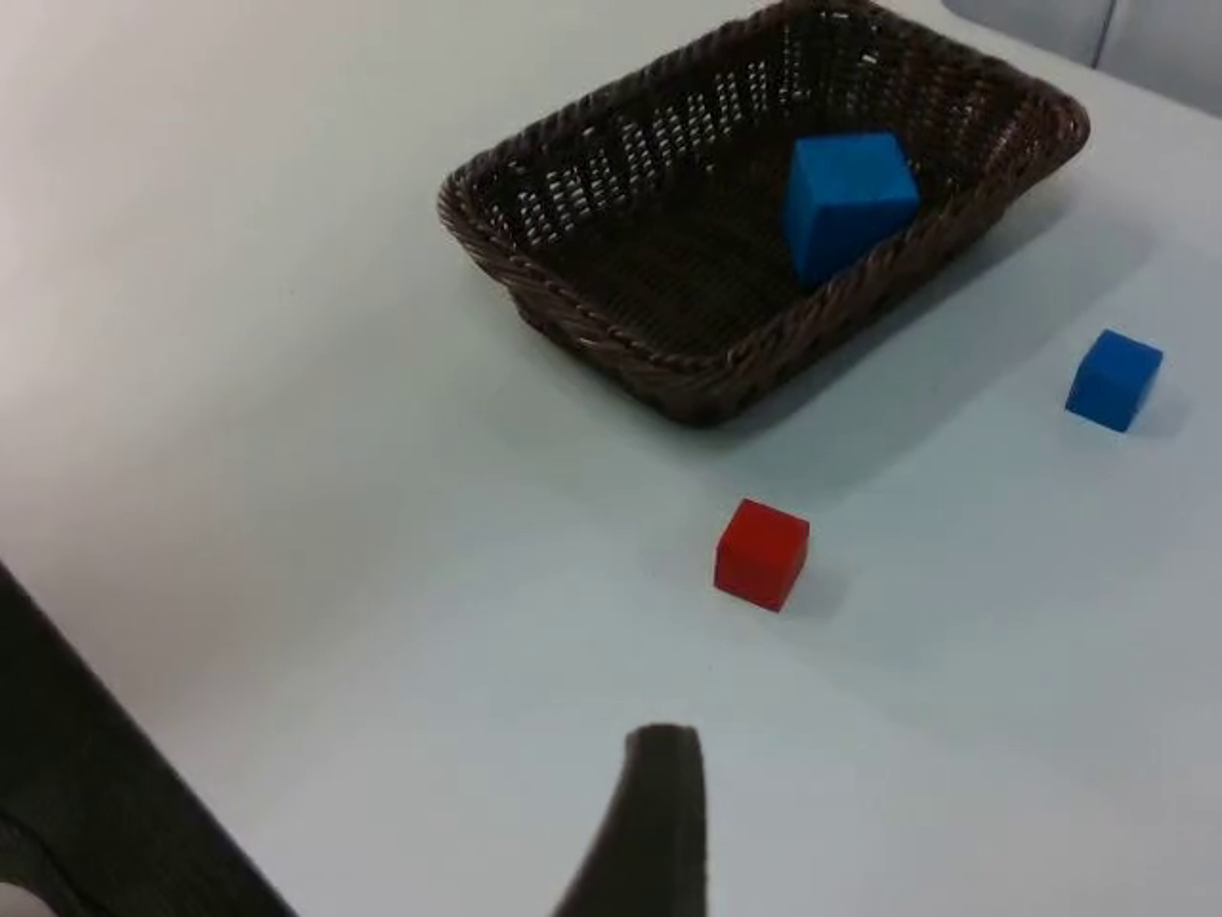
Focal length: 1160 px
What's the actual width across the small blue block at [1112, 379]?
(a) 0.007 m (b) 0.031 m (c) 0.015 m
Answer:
(b) 0.031 m
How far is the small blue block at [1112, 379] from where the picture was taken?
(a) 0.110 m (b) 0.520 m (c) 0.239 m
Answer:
(b) 0.520 m
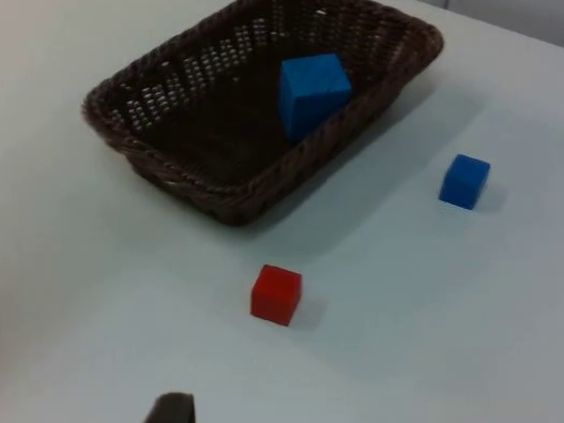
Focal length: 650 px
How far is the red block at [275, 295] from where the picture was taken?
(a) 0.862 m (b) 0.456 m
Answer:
(b) 0.456 m
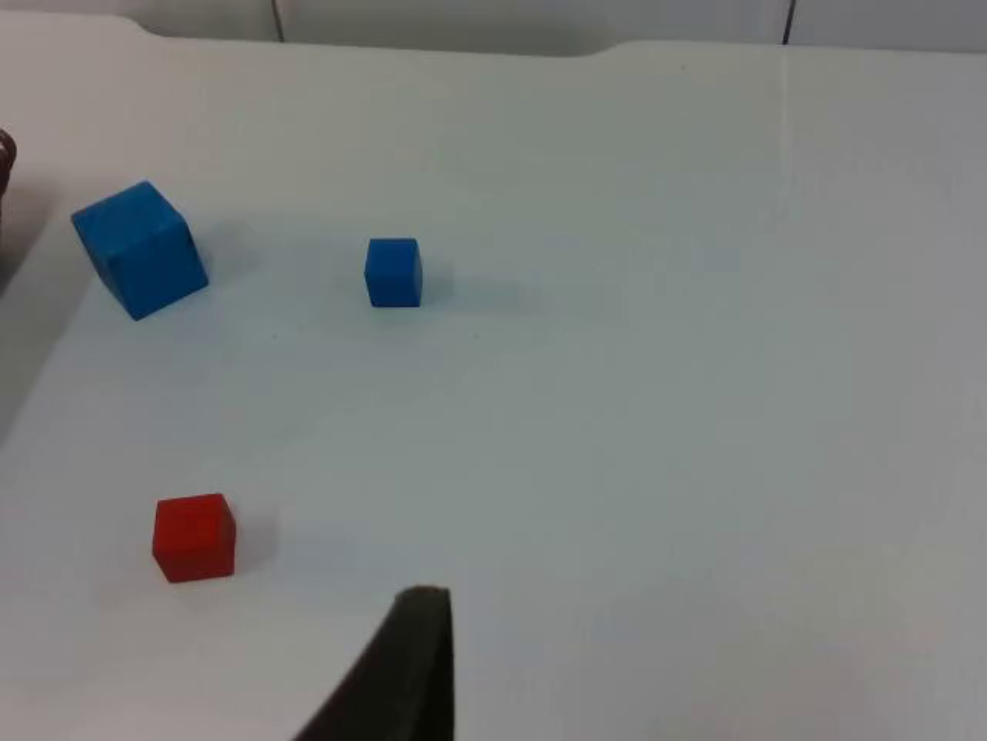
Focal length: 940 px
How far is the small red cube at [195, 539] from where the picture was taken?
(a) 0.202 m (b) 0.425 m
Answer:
(b) 0.425 m
